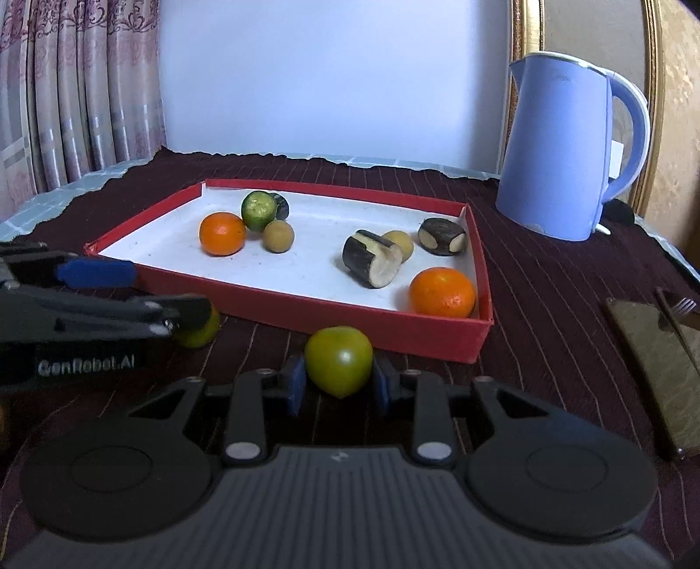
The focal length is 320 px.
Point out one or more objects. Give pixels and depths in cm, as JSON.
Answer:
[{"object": "red tray", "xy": [280, 302], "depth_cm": 18.5}]

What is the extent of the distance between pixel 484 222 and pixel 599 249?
6.50 inches

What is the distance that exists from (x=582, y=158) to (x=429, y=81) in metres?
0.562

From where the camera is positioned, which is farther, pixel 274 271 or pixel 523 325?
pixel 274 271

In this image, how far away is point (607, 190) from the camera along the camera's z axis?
0.308 m

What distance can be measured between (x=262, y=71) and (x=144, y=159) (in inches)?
17.84

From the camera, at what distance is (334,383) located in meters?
0.127

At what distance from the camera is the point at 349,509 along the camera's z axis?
42 mm

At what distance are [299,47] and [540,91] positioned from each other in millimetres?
760

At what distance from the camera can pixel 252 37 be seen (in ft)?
2.635

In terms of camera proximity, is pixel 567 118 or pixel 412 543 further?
pixel 567 118

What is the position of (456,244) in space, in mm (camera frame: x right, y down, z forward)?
(104, -29, 276)

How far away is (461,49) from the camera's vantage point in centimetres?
63.5

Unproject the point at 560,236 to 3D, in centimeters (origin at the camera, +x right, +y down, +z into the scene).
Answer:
(27.8, -5.2, 33.8)

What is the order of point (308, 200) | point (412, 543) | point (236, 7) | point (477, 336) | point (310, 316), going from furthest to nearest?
point (236, 7)
point (308, 200)
point (310, 316)
point (477, 336)
point (412, 543)

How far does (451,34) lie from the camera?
0.624m

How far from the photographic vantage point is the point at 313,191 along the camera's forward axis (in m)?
0.352

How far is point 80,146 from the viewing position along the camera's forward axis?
2.435 feet
